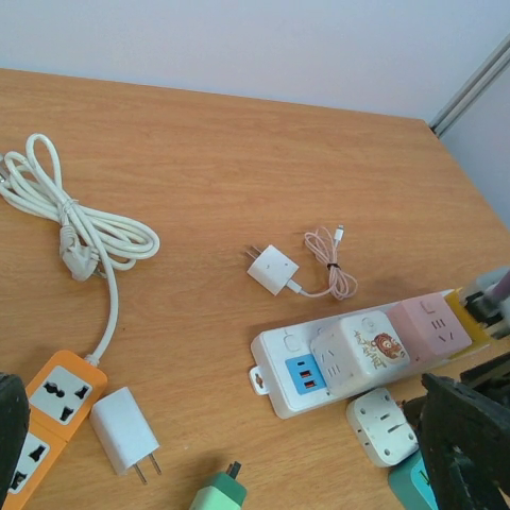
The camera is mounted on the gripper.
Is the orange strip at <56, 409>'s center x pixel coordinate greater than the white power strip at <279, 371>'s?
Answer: no
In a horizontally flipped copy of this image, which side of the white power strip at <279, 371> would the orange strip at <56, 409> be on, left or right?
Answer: right
